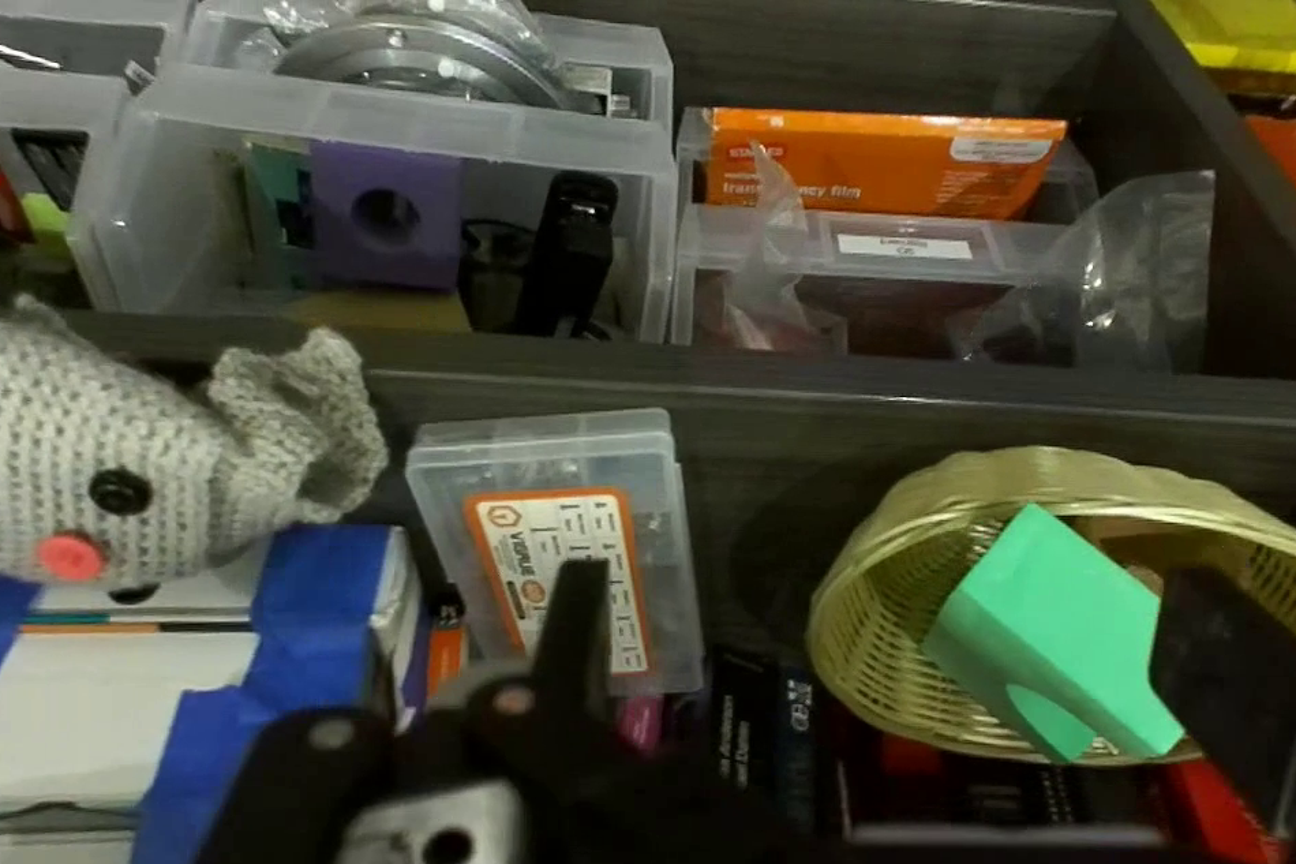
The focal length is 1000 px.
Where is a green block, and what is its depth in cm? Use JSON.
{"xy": [1055, 629], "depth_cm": 29.8}
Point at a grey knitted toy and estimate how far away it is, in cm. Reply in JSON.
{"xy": [6, 451], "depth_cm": 30.8}
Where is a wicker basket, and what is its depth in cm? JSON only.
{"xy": [1055, 479], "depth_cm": 35.2}
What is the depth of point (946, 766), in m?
0.494
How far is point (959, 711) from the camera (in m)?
0.456
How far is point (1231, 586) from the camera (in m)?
0.147
